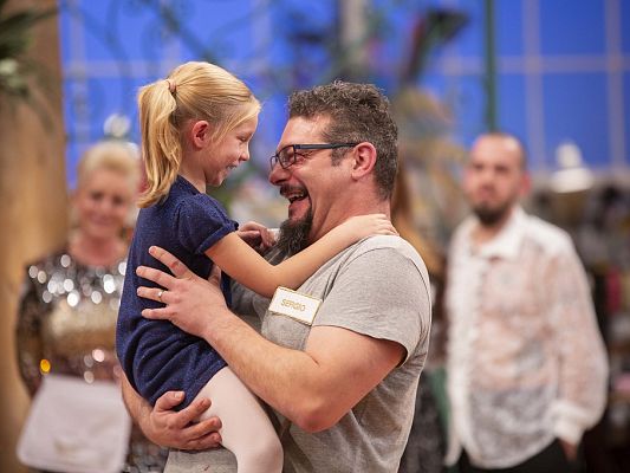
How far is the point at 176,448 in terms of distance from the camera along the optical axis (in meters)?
3.80

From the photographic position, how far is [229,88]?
12.7 ft

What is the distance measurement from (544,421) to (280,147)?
4.17 m

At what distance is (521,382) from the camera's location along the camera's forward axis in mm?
7933

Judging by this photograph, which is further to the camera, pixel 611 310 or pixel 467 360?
pixel 611 310

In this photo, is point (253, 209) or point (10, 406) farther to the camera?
point (253, 209)

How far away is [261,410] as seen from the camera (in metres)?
3.64

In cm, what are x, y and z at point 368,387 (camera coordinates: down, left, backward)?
(26, -9, -357)

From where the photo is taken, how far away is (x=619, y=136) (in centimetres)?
1571

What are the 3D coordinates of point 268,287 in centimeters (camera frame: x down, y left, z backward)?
(9, 8, -382)

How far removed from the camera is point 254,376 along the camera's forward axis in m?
3.53

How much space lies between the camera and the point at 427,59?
537 inches

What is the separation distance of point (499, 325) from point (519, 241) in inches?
15.2

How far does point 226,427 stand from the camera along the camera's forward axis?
362cm

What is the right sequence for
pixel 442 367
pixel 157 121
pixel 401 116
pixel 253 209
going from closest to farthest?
pixel 157 121
pixel 442 367
pixel 253 209
pixel 401 116

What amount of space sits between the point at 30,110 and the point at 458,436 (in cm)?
208

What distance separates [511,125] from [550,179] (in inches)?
36.0

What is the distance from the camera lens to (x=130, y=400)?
4083 millimetres

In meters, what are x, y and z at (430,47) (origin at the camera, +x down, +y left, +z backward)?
(-1.23, -0.75, -13.67)

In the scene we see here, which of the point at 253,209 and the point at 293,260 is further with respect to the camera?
the point at 253,209

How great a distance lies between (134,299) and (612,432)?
28.5 feet

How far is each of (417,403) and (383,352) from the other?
117 inches

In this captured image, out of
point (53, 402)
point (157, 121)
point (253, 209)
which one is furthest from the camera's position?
point (253, 209)
